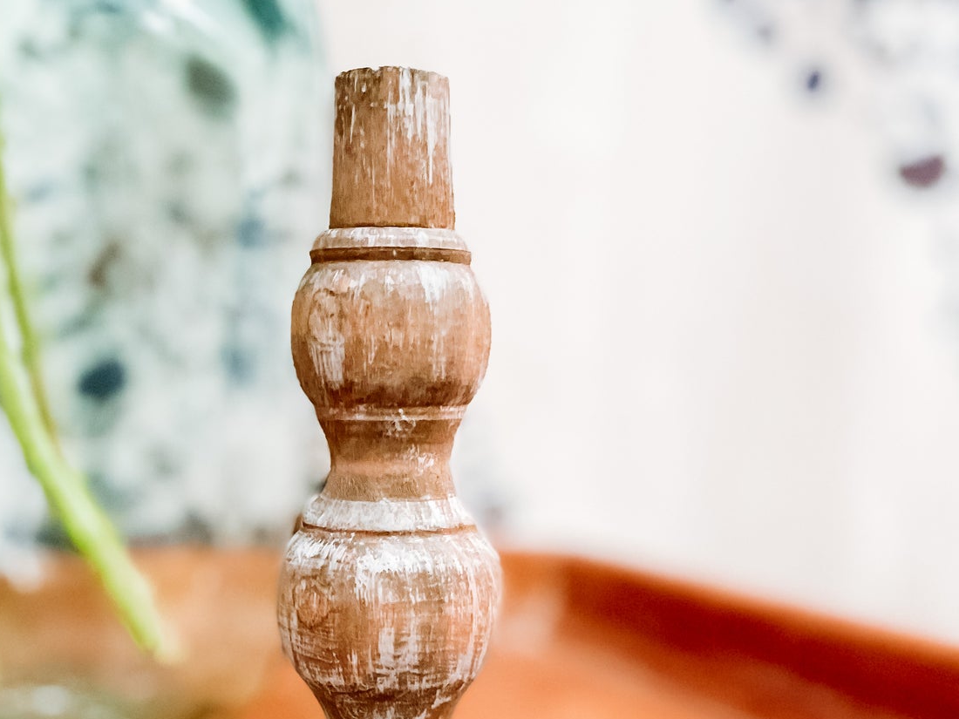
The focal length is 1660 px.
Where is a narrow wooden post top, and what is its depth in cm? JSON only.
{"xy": [391, 149], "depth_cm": 26.0}
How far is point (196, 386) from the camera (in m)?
0.391
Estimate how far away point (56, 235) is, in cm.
36.8
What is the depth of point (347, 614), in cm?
26.1
